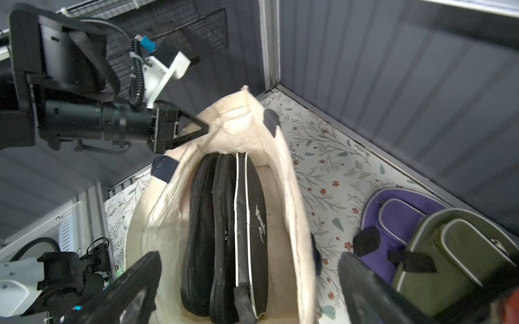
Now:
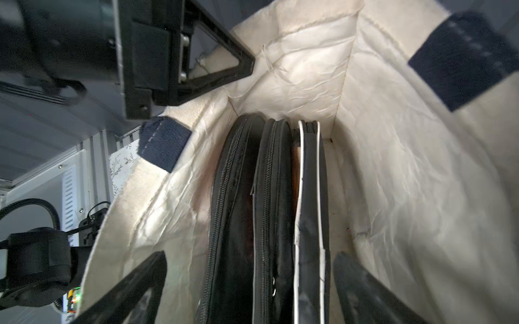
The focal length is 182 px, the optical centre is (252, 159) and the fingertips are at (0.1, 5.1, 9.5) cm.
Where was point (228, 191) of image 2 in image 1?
[199, 193]
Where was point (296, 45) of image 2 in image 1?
[227, 117]
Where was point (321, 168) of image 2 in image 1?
[248, 173]
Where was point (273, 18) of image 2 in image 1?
[214, 109]
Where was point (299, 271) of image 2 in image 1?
[236, 222]
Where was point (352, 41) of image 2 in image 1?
[251, 114]
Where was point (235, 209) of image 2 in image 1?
[203, 202]
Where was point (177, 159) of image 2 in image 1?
[171, 176]
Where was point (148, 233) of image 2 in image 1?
[155, 219]
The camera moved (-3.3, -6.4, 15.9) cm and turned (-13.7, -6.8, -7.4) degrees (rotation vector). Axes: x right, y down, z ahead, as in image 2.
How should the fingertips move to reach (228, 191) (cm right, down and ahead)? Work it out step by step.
In image 1: (199, 193)
Lens distortion: small
Corrected for the turn = (199, 193) rotated by (13.7, 6.8, 7.4) degrees = (221, 143)
Parallax in y = 143 - 191 = -48 px
Pixels from centre = 143 - 159 = -16 px
Depth = (focal length * move down - pixels from centre * move ahead) / parallax = (182 * (-6.4) - (-16) * 15.9) / (-48) = (-1164.8 - (-254.4)) / (-48) = -910.4 / (-48) = 19.0 cm
Right of the camera: about -2.5 cm
Down from the camera: about 3.1 cm
From the fingertips = (right, down, depth) - fingertips = (-2.5, 3.1, 19.0) - (0.1, 5.1, 9.5) = (-2.6, -2.0, 9.5) cm
Would closing now pinch that exact spot? no
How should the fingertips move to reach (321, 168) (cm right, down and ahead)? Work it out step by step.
In image 1: (248, 173)
Lens distortion: small
Corrected for the turn = (248, 173) rotated by (13.7, 6.8, 7.4) degrees = (271, 130)
Parallax in x = 271 - 321 = -50 px
Pixels from centre = 271 - 252 = 19 px
Depth = (focal length * move right - pixels from centre * move ahead) / parallax = (182 * (-3.3) - 19 * 15.9) / (-50) = (-600.6 - 302.1) / (-50) = -902.7 / (-50) = 18.1 cm
Right of the camera = (x - centre x) * depth / focal length = (321 - 252) * 18.1 / 182 = 6.9 cm
Down from the camera = (y - centre y) * depth / focal length = (168 - 159) * 18.1 / 182 = 0.9 cm
From the fingertips = (right, down, depth) - fingertips = (6.9, 0.9, 18.1) - (0.1, 5.1, 9.5) = (6.8, -4.2, 8.6) cm
Would closing now pinch that exact spot? no
